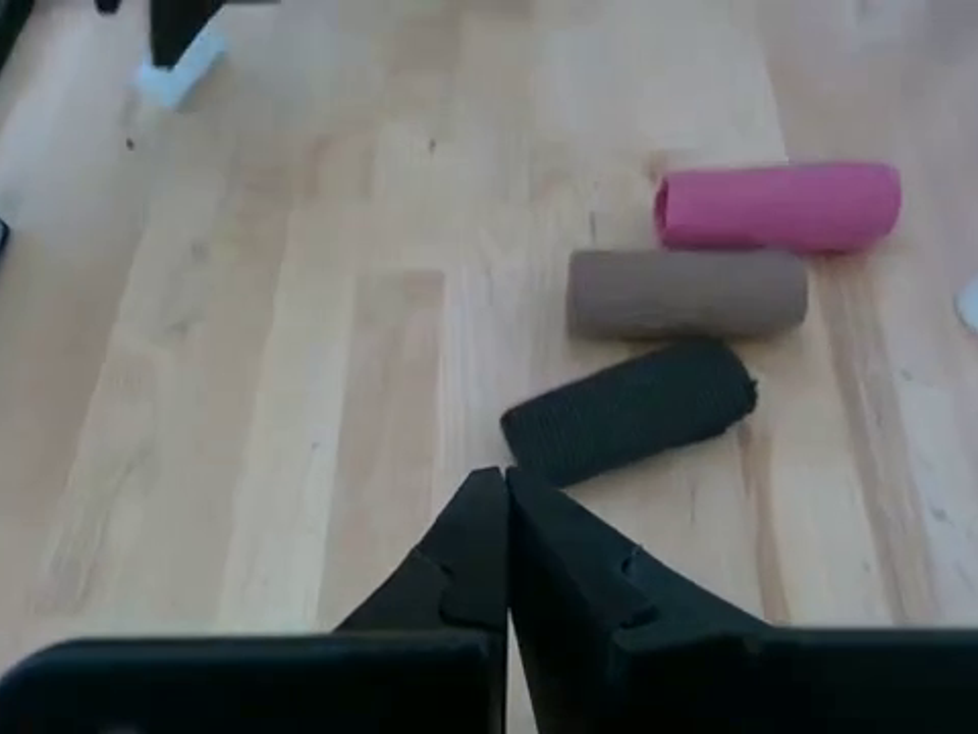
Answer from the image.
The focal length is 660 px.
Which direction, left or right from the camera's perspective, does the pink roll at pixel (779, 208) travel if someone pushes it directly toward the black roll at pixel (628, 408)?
Left
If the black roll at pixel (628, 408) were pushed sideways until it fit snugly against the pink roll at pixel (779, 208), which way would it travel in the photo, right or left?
Right
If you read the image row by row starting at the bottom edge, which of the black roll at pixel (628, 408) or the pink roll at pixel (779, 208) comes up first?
The black roll
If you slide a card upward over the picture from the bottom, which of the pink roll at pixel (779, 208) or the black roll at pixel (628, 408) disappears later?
The pink roll
